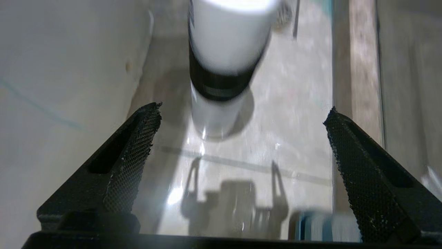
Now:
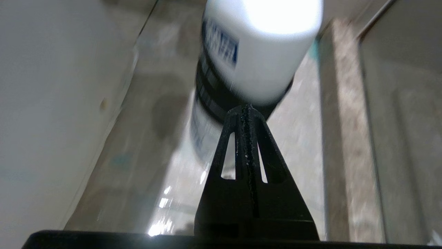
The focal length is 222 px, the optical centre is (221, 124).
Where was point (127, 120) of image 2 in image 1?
[149, 81]
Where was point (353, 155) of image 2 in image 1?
[362, 107]
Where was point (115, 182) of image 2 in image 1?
hidden
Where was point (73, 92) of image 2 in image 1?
[103, 52]
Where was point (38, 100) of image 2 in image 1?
[78, 58]
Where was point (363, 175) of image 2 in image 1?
[370, 125]
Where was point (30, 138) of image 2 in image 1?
[75, 91]
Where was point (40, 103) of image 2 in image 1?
[79, 61]
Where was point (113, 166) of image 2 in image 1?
hidden
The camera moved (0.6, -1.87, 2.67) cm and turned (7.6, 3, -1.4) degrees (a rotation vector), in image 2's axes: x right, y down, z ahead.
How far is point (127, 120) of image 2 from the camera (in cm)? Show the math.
Match in image 1: (149, 81)
Lens distortion: small
Without the rotation = (149, 81) rotated by (-7.6, -3, 1.4) degrees = (138, 109)
Shift in x = 138 - 127 = 11 px
Pixels from centre = 138 - 221 = -83 px
Depth = (focal length * move right - pixels from centre * move ahead) / shift = (222 * 0.6 - (-83) * 2.67) / 11 = (133.2 - (-221.61)) / 11 = 354.81 / 11 = 32.3 cm
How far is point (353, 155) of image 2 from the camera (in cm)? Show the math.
Match in image 1: (362, 107)
Lens distortion: small
Without the rotation = (362, 107) rotated by (-7.6, -3, 1.4) degrees = (346, 140)
Shift in y = 140 - 155 = -15 px
Pixels from centre = 140 - 124 = 16 px
Depth = (focal length * move down - pixels from centre * move ahead) / shift = (222 * (-1.87) - 16 * 2.67) / (-15) = (-415.14 - 42.72) / (-15) = -457.86 / (-15) = 30.5 cm
